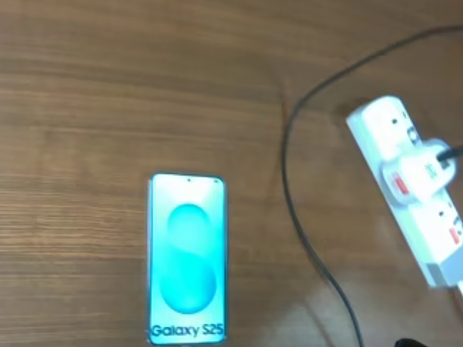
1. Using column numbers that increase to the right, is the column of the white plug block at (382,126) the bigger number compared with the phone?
Yes.
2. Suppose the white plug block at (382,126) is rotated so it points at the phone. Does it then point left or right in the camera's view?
Left.
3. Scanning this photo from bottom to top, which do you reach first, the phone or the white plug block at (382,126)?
The phone.
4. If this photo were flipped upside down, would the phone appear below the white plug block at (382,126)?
No.
